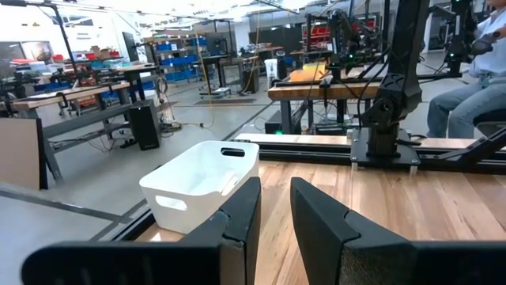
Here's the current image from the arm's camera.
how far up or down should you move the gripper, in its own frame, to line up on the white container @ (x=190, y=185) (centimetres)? Go 19.5cm down.
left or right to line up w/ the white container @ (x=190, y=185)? Left for the white container @ (x=190, y=185).
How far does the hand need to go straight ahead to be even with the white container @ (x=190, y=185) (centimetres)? Approximately 35.3cm.
